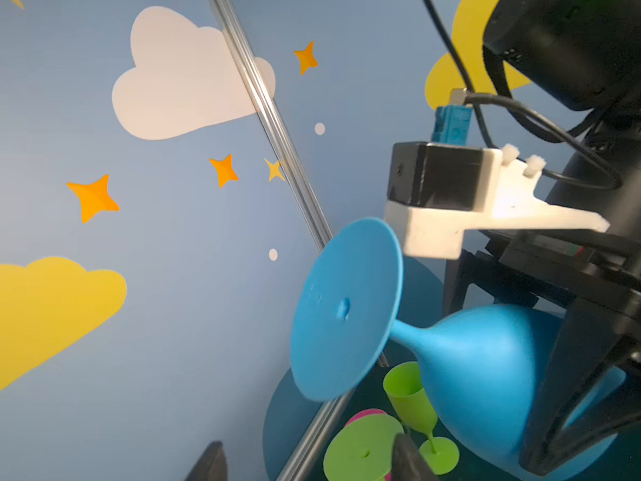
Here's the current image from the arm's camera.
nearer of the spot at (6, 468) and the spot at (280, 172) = The spot at (6, 468)
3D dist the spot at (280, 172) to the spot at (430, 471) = 788 mm
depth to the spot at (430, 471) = 78 mm
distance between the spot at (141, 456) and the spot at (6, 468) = 157 mm
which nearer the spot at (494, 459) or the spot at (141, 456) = The spot at (494, 459)
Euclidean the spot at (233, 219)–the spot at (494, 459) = 598 mm
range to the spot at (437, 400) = 180 mm
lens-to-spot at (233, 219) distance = 698 mm
